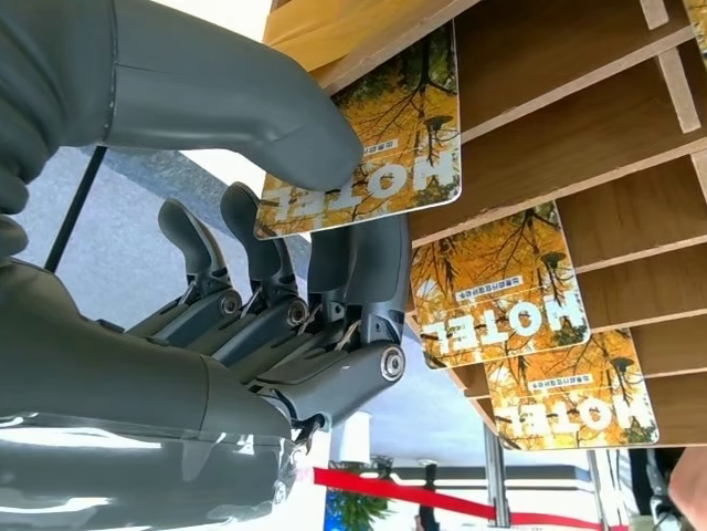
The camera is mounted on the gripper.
Pixel <591, 31> sits 11 centimeters from the camera.
The direct distance between pixel <673, 135> and pixel <450, 276> works out to 7 centimeters.
Depth-wise, of pixel <533, 422> and pixel <693, 272>, the nearer is pixel <693, 272>.
The depth gap between pixel <450, 276> and the farther pixel <135, 260> is 144 centimeters.
